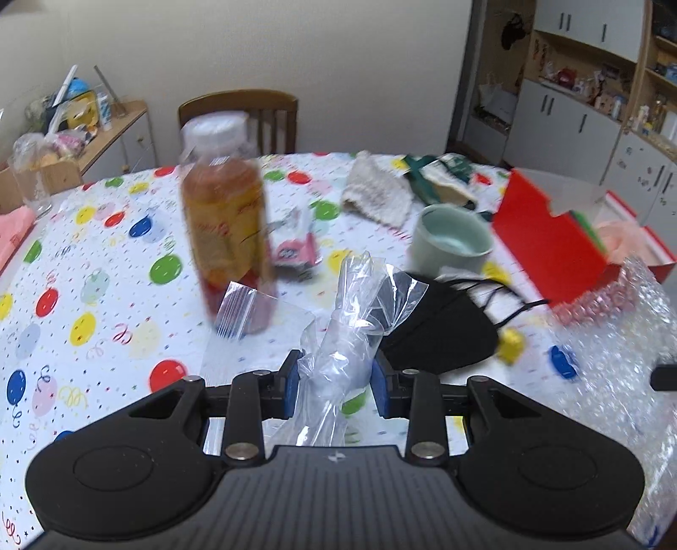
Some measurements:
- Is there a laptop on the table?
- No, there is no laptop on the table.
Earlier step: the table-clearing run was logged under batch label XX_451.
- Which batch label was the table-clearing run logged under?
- Batch label XX_451
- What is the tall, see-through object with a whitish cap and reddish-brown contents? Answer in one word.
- Bottle
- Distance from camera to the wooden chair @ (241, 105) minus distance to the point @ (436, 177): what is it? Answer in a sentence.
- That's about 52.0 cm.
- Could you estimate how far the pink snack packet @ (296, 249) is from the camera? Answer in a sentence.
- I'd say 31.5 cm.
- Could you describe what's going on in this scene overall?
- A black gripper is in the foreground with clear, crinkly plastic between its jaws, above a table with a colourful party-style covering. Various household items are scattered across the table, including a bottle, a cup and an open box. Behind it are a chair, a plain wall and some white cabinets.
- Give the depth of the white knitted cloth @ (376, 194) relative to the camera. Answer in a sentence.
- The depth is 43.3 cm.
